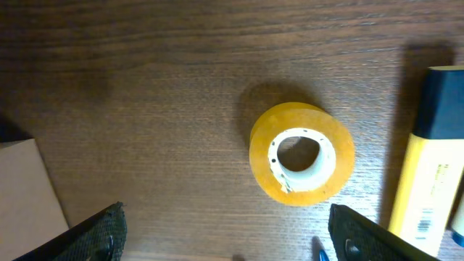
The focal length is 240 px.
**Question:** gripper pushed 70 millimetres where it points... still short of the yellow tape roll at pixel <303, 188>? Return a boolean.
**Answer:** false

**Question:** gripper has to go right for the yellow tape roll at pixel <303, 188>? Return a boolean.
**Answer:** true

